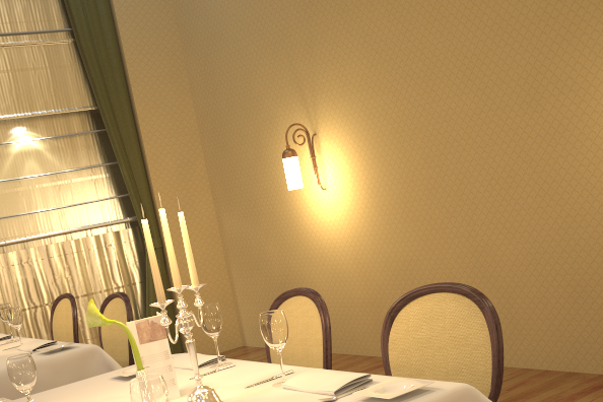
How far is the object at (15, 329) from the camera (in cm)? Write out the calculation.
Edges: (17, 307), (18, 349)
True size ≈ 23.7 cm
Size in pixels = √((18 − 17)² + (349 − 307)²) = 42 px
Focal length ≈ 900 px
Depth = focal length × true size / size in pixels = 900 × 23.7 / 42 = 507.9 cm
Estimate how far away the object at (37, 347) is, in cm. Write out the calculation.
Edges: (19, 349), (57, 343)
True size ≈ 20.6 cm
Size in pixels = √((57 − 19)² + (349 − 343)²) = 38 px
Depth = focal length × true size / size in pixels = 900 × 20.6 / 38 = 487.9 cm
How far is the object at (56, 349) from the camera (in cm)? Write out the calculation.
Edges: (35, 351), (78, 343)
True size ≈ 22.2 cm
Size in pixels = √((78 − 35)² + (351 − 343)²) = 44 px
Depth = focal length × true size / size in pixels = 900 × 22.2 / 44 = 454.1 cm
